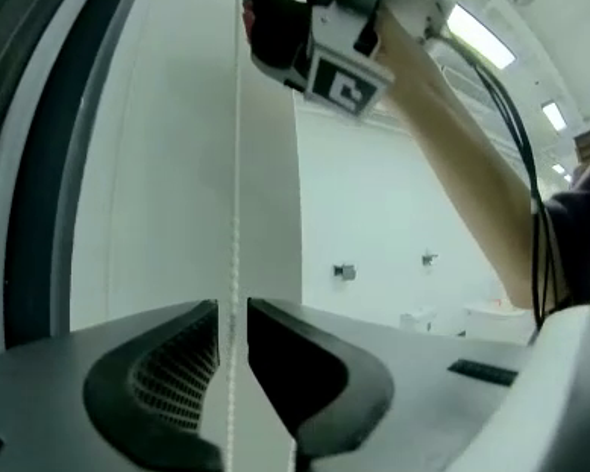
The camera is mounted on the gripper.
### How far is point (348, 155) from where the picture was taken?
Seen from the camera, point (348, 155) lies at a depth of 2.25 metres.

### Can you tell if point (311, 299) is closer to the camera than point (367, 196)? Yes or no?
yes

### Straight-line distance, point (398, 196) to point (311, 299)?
The vector from point (398, 196) to point (311, 299) has a length of 1.48 metres.

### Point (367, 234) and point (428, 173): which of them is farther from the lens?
Ranking point (367, 234) and point (428, 173) by depth, the farther comes out as point (428, 173).

